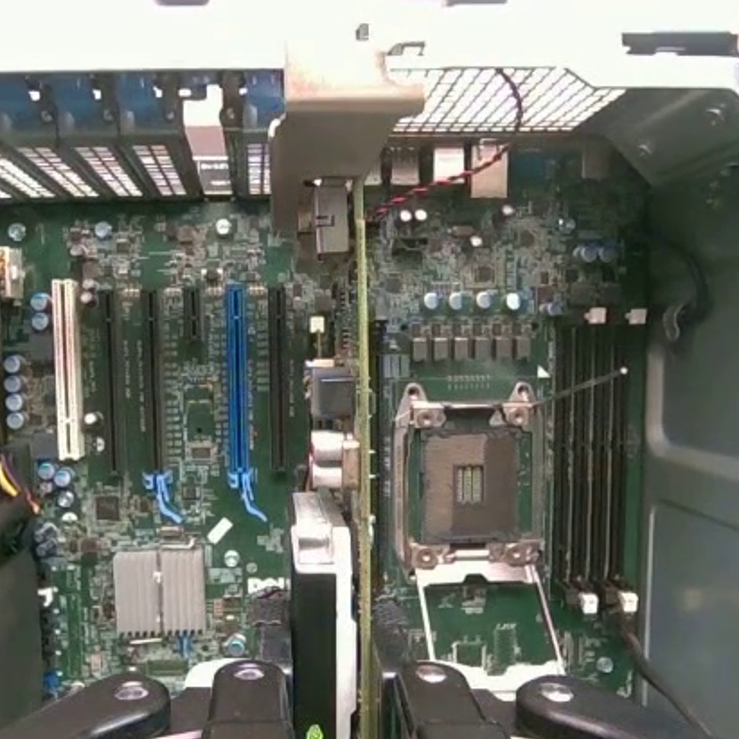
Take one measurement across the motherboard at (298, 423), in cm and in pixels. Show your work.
True span ≈ 31.8 cm
Endpoints: (7, 425), (640, 421)
Apparent span = √((640 − 7)² + (425 − 421)²) = 633 px
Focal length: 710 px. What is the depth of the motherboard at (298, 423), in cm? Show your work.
Distance = focal length × true span ÷ apparent span = 710 × 31.8 ÷ 633 = 35.7 cm
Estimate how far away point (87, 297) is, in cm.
33.5
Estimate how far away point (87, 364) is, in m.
0.35
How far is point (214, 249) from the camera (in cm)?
34.8
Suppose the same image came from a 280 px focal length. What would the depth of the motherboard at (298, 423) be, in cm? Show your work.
Distance = focal length × true span ÷ apparent span = 280 × 31.8 ÷ 633 = 14.1 cm
